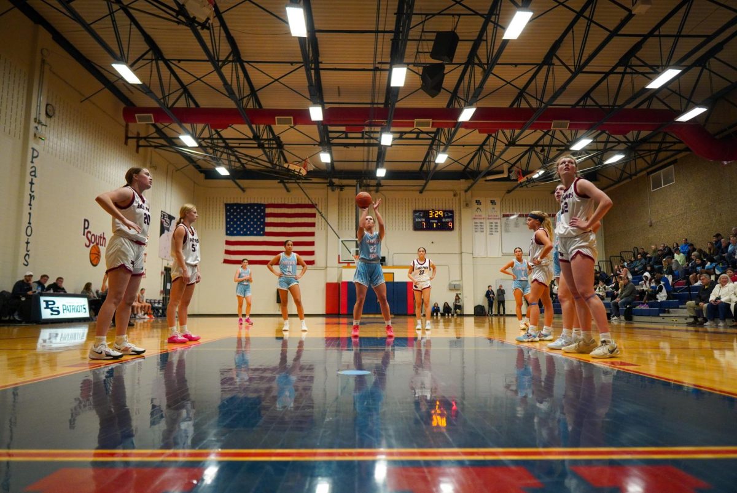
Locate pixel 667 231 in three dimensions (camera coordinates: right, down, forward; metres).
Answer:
(12.81, -0.64, 18.62)

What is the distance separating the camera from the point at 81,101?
1338cm

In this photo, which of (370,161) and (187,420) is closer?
(187,420)

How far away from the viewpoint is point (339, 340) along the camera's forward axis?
6508 millimetres

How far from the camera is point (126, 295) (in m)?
4.42

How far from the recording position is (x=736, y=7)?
35.3ft

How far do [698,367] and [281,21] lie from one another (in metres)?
11.6

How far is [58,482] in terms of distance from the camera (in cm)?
127

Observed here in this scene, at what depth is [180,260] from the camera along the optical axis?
19.2 feet

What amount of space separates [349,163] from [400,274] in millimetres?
6344

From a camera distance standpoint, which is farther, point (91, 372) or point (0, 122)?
point (0, 122)

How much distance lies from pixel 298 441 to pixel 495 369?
2353 millimetres

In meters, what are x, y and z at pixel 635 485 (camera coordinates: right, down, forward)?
(0.78, 0.69, 1.26)

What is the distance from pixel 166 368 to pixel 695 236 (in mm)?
19867

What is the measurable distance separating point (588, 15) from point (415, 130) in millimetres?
7604

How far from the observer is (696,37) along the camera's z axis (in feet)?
40.2

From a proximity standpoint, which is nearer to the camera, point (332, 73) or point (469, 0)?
point (469, 0)

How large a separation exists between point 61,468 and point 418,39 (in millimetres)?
12938

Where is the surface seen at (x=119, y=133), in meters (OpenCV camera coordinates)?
(-8.91, -4.05, 15.56)

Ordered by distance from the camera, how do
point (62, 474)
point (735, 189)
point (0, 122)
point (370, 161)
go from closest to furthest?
point (62, 474) < point (0, 122) < point (735, 189) < point (370, 161)

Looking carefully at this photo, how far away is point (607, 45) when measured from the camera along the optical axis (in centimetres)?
1262

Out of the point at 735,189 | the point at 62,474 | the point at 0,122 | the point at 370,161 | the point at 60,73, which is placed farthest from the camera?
the point at 370,161

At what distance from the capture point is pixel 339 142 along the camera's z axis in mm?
19406
